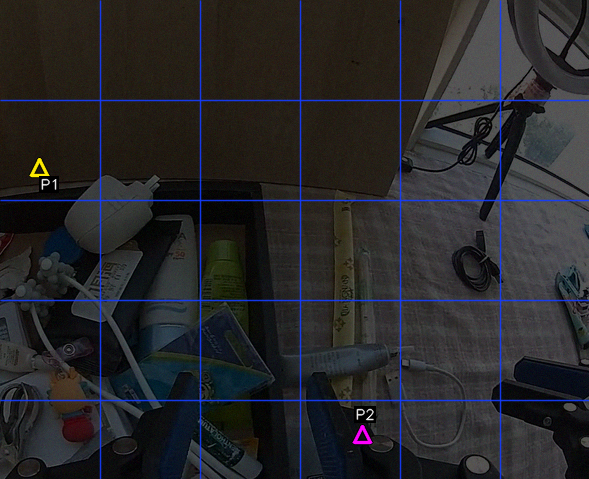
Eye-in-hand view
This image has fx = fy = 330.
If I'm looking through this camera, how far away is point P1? 29.1 centimetres
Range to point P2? 7.7 centimetres
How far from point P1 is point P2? 39.7 centimetres
